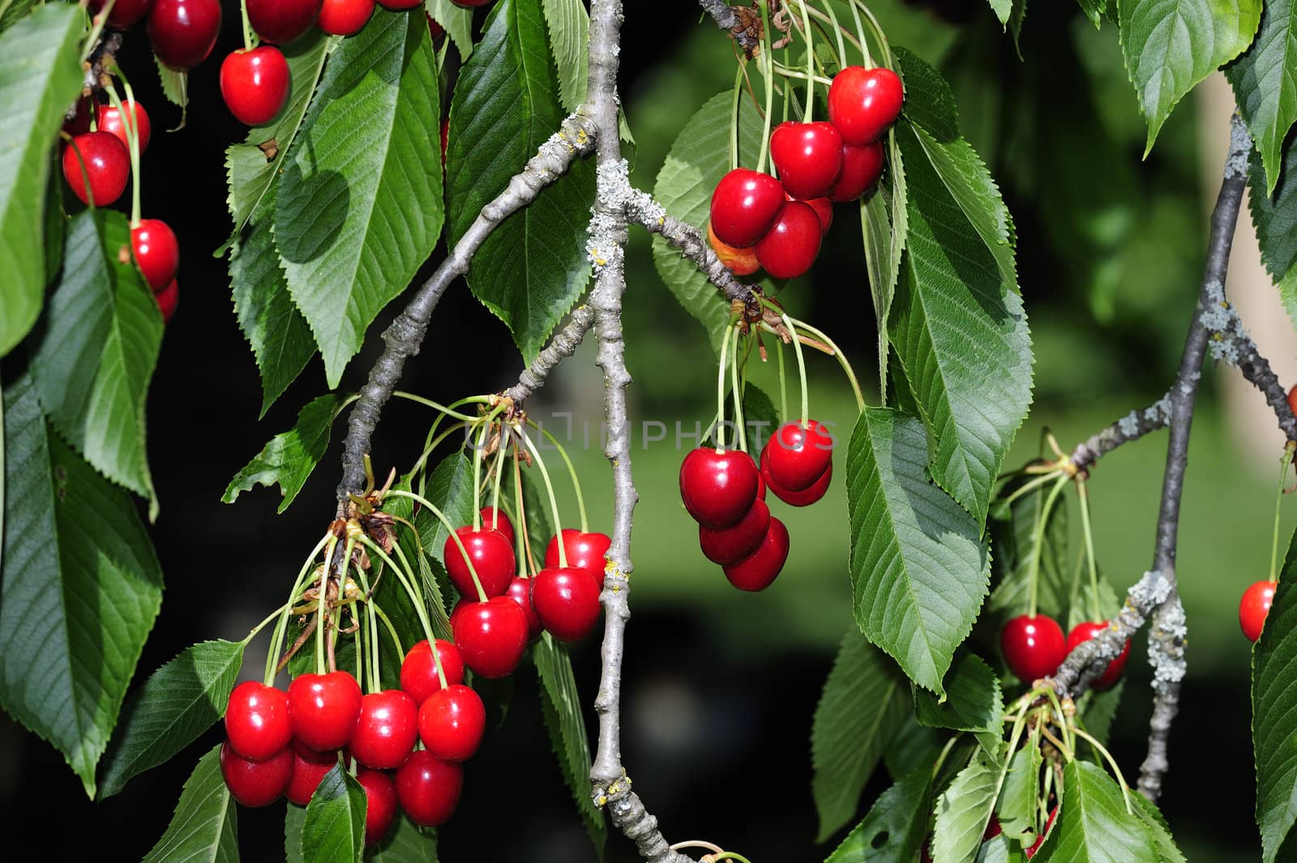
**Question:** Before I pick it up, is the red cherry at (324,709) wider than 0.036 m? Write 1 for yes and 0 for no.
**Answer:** 0

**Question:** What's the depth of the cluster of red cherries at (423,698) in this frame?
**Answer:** 0.523 m

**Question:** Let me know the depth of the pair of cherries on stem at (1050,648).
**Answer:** 0.643 m

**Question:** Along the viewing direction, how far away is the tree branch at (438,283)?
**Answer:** 0.527 m

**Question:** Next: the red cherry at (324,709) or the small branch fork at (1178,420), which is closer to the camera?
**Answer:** The red cherry

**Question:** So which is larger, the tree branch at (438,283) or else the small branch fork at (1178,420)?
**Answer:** The small branch fork

